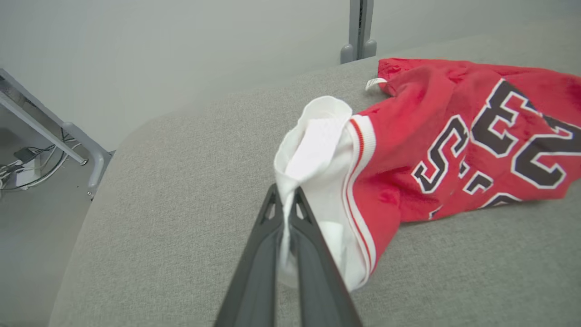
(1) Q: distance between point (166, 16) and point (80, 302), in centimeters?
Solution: 57.9 centimeters or so.
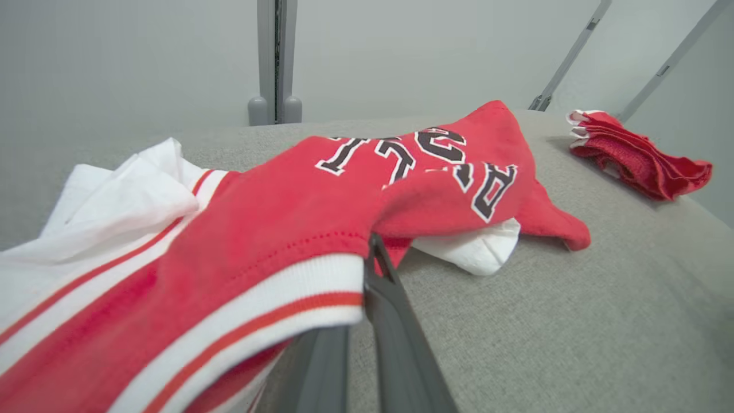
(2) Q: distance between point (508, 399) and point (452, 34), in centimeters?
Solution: 71.2 centimeters or so.
